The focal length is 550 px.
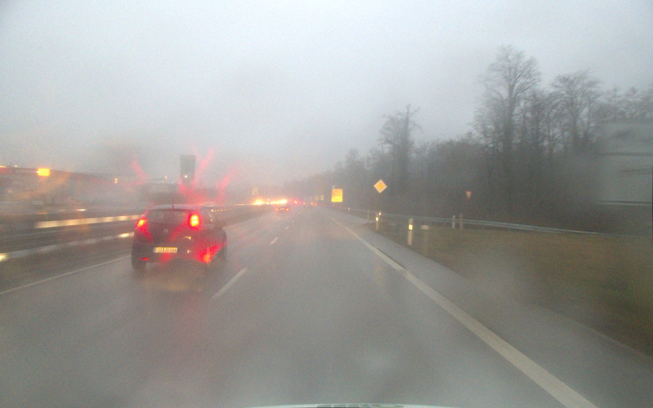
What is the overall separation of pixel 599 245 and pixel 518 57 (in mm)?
3617

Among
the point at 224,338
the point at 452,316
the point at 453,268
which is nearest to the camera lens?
the point at 224,338

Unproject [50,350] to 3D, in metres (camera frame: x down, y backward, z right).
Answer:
(1.46, -5.64, -2.89)

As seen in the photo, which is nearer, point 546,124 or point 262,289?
point 262,289

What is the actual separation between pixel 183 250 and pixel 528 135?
6.94 metres

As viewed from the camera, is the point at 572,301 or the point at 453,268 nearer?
the point at 572,301

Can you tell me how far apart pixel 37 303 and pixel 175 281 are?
286cm

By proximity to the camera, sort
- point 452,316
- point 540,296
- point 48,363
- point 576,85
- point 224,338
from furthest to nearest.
point 576,85
point 540,296
point 452,316
point 224,338
point 48,363

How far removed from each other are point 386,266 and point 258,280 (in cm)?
2269

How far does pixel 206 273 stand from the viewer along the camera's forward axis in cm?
1090

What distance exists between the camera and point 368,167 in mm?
33200

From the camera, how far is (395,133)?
32.7m

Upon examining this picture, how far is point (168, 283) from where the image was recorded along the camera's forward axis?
10.5m

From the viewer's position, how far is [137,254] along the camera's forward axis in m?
10.4

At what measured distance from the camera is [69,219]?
14367mm

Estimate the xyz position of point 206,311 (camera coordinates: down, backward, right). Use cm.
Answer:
(146, -763, -174)

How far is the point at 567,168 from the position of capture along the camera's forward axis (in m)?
10.2

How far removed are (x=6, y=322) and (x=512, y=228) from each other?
8.37 m

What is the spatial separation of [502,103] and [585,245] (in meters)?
2.96

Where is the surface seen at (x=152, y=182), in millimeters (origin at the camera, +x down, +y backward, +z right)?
(-338, -10547, -3441)

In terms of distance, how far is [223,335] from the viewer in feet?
21.1

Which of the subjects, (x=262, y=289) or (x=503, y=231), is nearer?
(x=262, y=289)

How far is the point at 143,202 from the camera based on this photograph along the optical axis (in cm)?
1054
